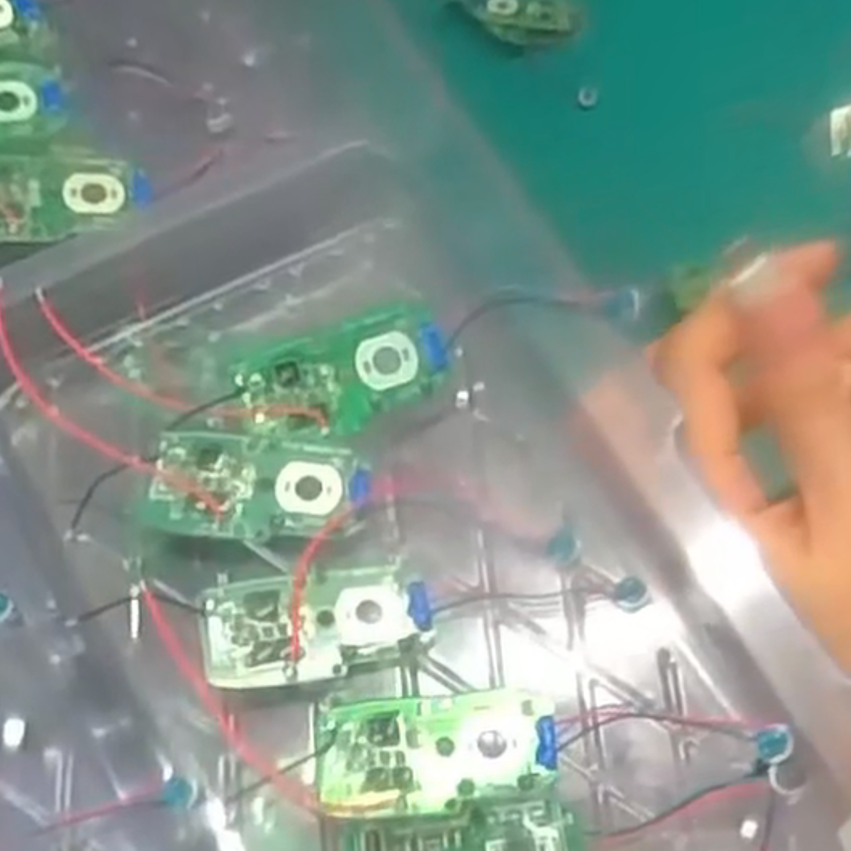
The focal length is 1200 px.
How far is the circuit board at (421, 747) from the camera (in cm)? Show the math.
Endpoints: (313, 761), (559, 741)
Actual span: about 4.0 cm
Span in pixels = sqrt((559 - 313)^2 + (761 - 741)^2) = 247 px
Distance = focal length * actual span / span in pixels = 1200 * 4.0 / 247 = 19.4 cm
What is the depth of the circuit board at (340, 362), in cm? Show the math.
Endpoints: (238, 404), (446, 336)
Actual span: about 3.9 cm
Span in pixels = sqrt((446 - 238)^2 + (404 - 336)^2) = 219 px
Distance = focal length * actual span / span in pixels = 1200 * 3.9 / 219 = 21.4 cm
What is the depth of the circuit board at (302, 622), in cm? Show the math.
Endpoints: (202, 642), (432, 615)
Actual span: about 3.9 cm
Span in pixels = sqrt((432 - 202)^2 + (642 - 615)^2) = 232 px
Distance = focal length * actual span / span in pixels = 1200 * 3.9 / 232 = 20.2 cm
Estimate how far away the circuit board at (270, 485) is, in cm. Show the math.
Endpoints: (149, 479), (367, 496)
Actual span: about 3.8 cm
Span in pixels = sqrt((367 - 149)^2 + (496 - 479)^2) = 219 px
Distance = focal length * actual span / span in pixels = 1200 * 3.8 / 219 = 20.8 cm
